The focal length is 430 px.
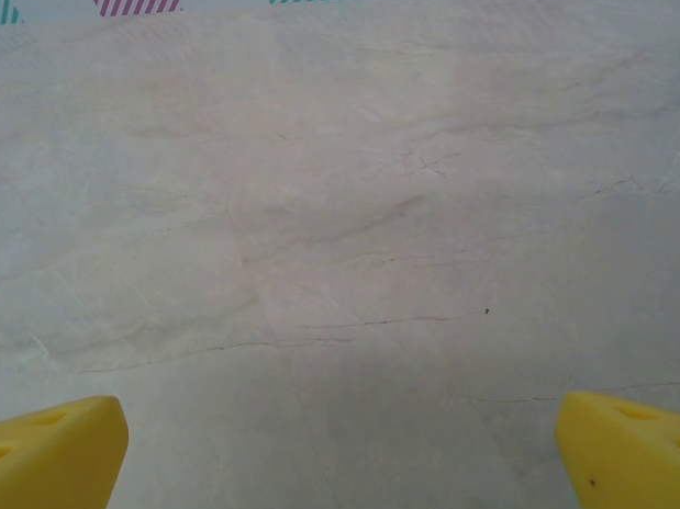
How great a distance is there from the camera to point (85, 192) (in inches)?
9.70

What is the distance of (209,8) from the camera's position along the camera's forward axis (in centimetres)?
39.1

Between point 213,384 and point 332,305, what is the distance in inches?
2.24

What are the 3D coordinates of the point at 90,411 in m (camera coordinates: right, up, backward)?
(-0.048, -0.030, -0.081)

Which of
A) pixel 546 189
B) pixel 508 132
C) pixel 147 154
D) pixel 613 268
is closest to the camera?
pixel 613 268

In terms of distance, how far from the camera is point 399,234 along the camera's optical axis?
0.205m

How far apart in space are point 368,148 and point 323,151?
1.01 inches

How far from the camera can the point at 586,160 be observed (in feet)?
0.730

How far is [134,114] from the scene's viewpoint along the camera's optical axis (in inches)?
11.54

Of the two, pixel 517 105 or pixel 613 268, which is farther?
pixel 517 105

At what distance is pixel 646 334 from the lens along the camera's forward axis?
163 mm

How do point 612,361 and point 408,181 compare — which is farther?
point 408,181

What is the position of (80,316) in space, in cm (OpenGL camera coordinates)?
(-11.8, -2.8, -19.3)

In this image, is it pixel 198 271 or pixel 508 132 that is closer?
pixel 198 271

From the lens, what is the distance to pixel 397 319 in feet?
0.580

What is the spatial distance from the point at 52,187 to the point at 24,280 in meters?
0.070

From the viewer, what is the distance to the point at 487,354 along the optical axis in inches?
6.44

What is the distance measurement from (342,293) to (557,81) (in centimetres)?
19.9

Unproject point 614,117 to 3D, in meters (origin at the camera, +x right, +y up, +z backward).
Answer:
(0.153, 0.076, -0.241)

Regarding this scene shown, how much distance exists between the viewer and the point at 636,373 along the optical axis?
0.505 feet

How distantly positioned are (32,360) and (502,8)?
1.254 feet

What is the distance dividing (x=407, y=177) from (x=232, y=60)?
7.34 inches

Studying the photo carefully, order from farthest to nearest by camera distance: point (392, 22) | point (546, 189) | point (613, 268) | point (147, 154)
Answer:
point (392, 22)
point (147, 154)
point (546, 189)
point (613, 268)
